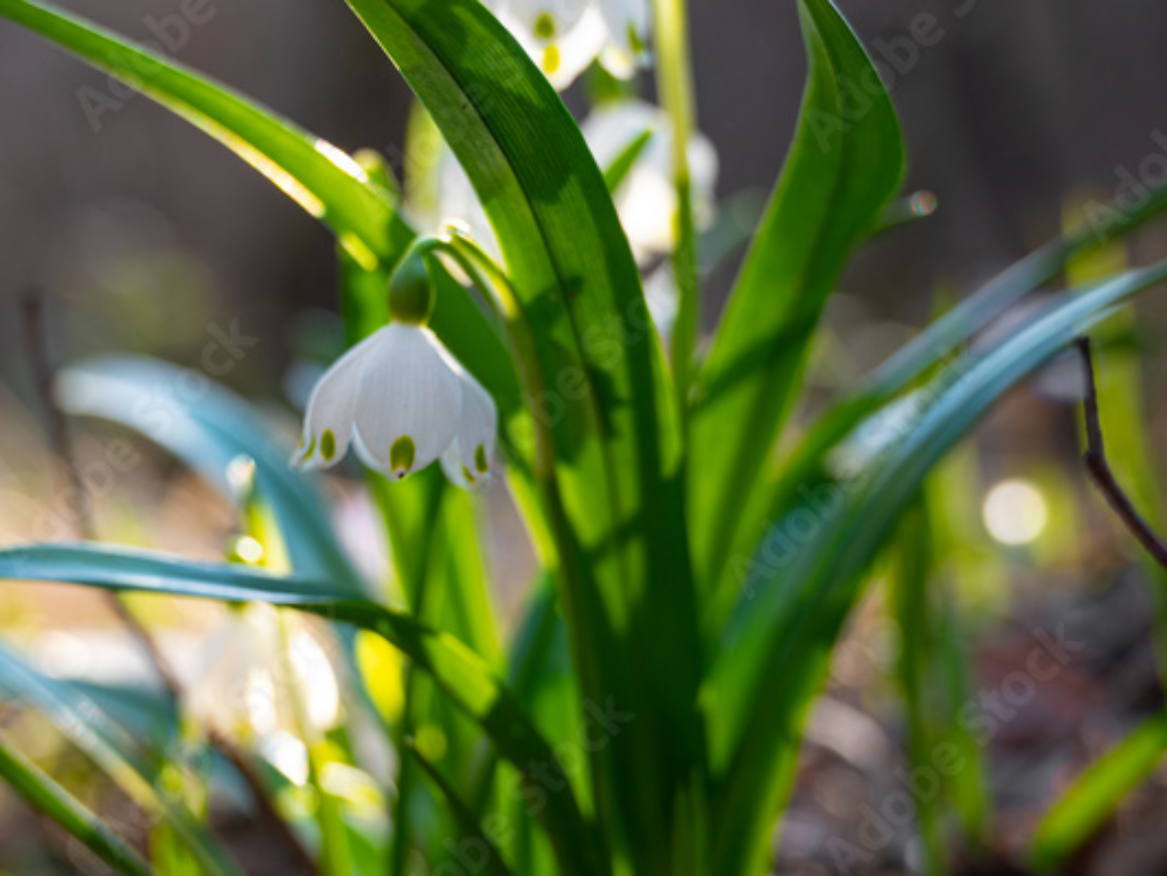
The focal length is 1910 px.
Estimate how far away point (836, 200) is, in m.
0.249
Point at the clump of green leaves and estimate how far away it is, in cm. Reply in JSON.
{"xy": [626, 519], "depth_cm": 25.2}
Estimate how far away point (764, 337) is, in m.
0.264
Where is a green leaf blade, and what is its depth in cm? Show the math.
Position in the image: (790, 255)
Edge pixels: (711, 571), (843, 18)
Size in the image = √((843 − 711)² + (571 − 18)²) = 569 px
Actual size ≈ 7.7 cm
Distance = focal length × actual size / size in the image = 1910 × 7.7 / 569 = 25.8 cm
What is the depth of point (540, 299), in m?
0.240
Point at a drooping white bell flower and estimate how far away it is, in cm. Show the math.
Position in the image: (402, 396)
Edge pixels: (398, 479), (411, 249)
Size in the image = √((411 − 398)² + (479 − 249)²) = 230 px
Actual size ≈ 2.7 cm
Distance = focal length × actual size / size in the image = 1910 × 2.7 / 230 = 22.4 cm
